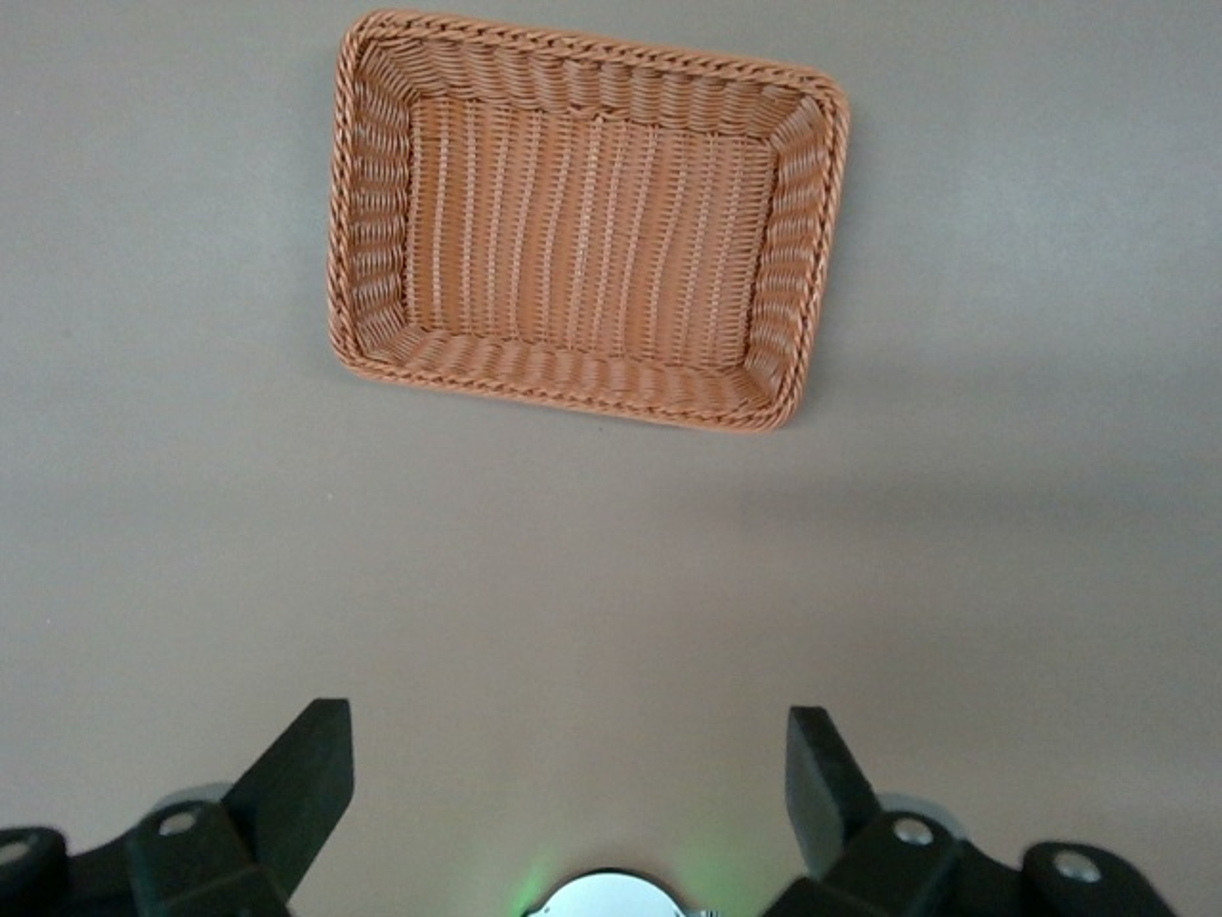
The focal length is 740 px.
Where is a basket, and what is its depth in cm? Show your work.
Pixel: (583, 220)
Opposite edges: (333, 186), (828, 259)
Apparent size = √((828 − 333)² + (259 − 186)²) = 500 px
Physical size ≈ 34.6 cm
Depth = focal length × physical size / apparent size = 740 × 34.6 / 500 = 51.2 cm
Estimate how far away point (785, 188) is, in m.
0.542
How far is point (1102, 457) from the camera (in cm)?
59.5
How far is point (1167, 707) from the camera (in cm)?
64.4
